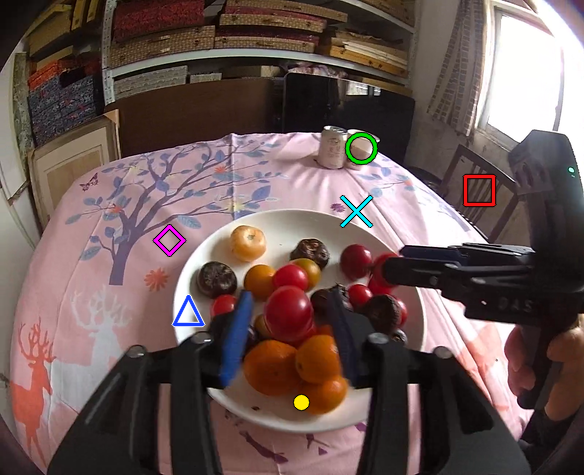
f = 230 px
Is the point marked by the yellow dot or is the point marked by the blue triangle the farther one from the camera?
point marked by the blue triangle
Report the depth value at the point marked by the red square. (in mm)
665
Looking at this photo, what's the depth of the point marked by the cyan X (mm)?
376
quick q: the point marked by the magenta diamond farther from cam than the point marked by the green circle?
No
